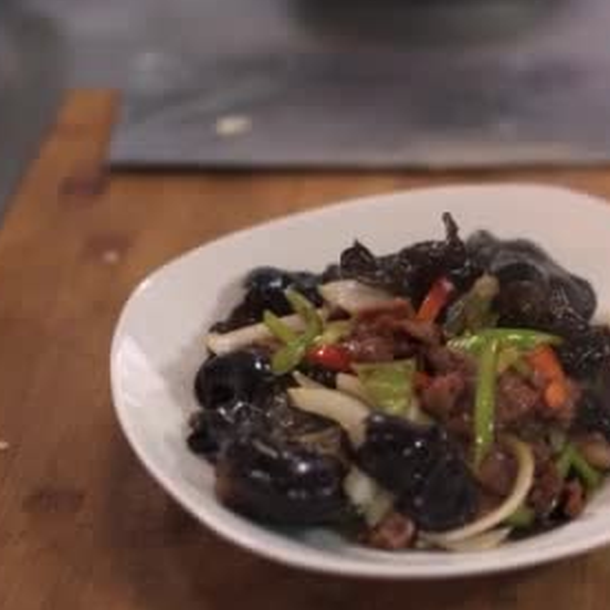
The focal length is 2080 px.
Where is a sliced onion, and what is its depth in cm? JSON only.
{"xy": [500, 509], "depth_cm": 69.7}
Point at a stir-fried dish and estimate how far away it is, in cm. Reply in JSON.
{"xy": [423, 396], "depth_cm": 71.5}
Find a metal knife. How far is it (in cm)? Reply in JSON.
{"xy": [454, 104], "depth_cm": 95.7}
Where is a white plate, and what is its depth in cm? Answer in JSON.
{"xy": [555, 219], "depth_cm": 82.7}
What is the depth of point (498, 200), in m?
0.83
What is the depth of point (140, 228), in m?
0.88
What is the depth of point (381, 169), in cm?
91.3
